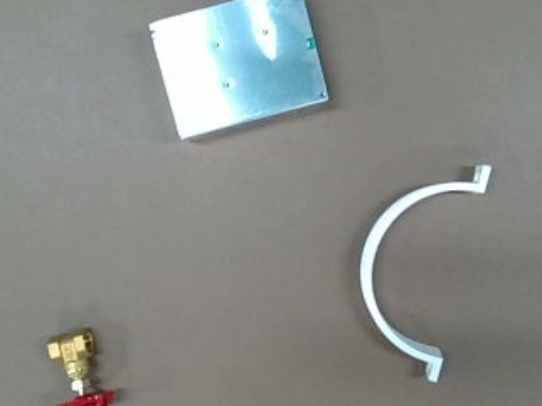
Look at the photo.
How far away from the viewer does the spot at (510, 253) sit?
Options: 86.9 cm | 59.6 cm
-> 59.6 cm
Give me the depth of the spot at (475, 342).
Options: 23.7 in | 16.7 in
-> 23.7 in
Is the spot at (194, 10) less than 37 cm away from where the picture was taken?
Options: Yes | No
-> No
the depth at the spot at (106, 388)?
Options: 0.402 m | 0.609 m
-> 0.609 m
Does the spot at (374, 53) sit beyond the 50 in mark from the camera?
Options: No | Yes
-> No
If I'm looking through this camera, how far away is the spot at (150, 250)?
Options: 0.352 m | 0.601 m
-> 0.601 m
